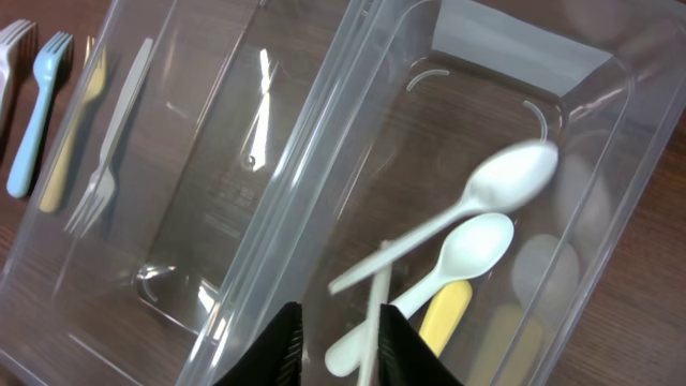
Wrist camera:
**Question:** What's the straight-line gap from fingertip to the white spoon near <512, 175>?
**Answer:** About 0.185m.

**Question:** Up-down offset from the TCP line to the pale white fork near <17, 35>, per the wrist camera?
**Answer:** Up 0.070m.

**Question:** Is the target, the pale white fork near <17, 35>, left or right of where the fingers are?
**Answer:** Left.

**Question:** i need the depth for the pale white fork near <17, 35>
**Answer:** About 0.319m.

